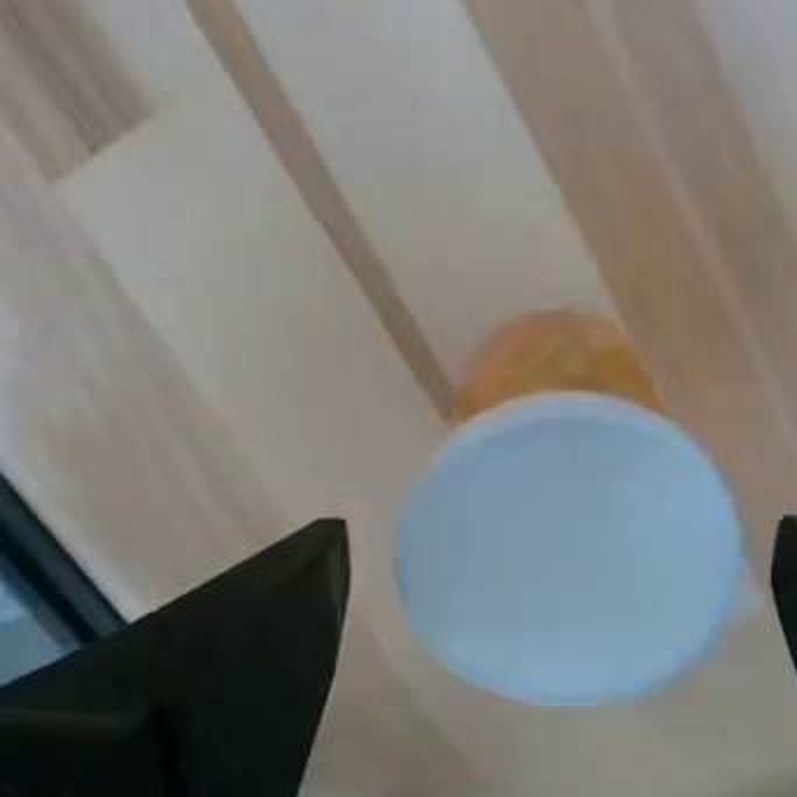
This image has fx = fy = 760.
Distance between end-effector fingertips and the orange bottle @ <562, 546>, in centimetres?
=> 1.2 centimetres.
